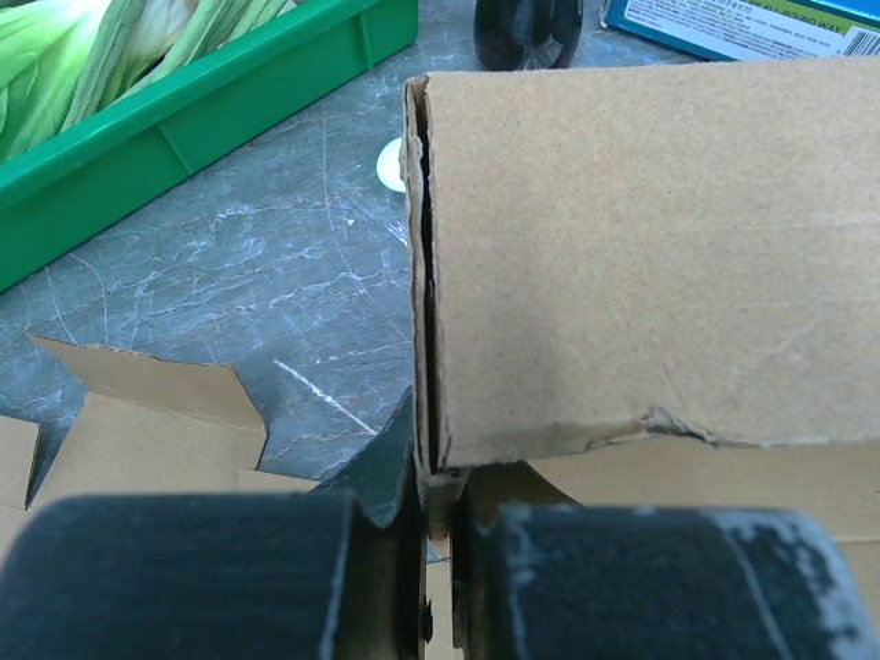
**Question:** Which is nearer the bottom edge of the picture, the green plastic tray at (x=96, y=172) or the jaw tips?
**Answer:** the jaw tips

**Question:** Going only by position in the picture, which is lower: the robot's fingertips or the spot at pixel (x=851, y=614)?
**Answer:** the spot at pixel (x=851, y=614)

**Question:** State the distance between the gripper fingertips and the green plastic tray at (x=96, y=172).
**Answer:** about 22.0cm

